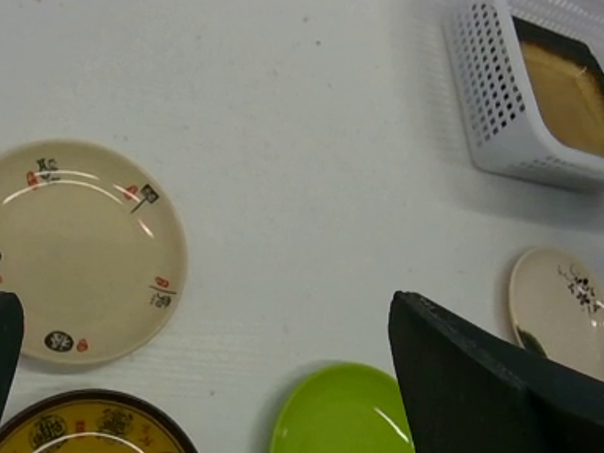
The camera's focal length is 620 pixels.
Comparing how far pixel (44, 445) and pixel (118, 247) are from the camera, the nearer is pixel (44, 445).
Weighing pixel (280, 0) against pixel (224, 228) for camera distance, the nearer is pixel (224, 228).
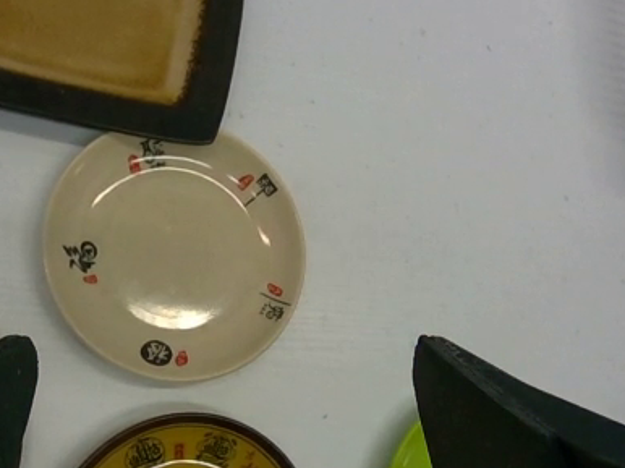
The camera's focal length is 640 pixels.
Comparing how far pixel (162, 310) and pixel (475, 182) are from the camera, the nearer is pixel (162, 310).
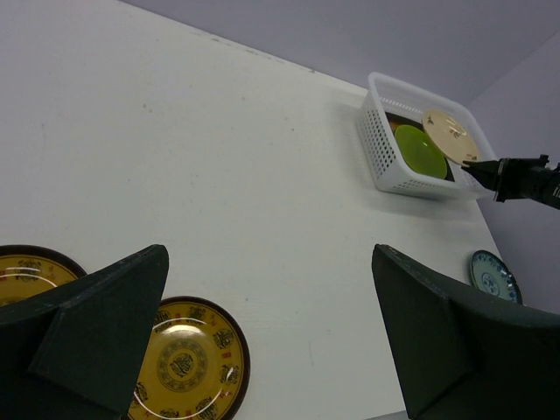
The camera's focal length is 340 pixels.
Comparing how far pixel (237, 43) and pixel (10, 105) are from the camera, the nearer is pixel (10, 105).
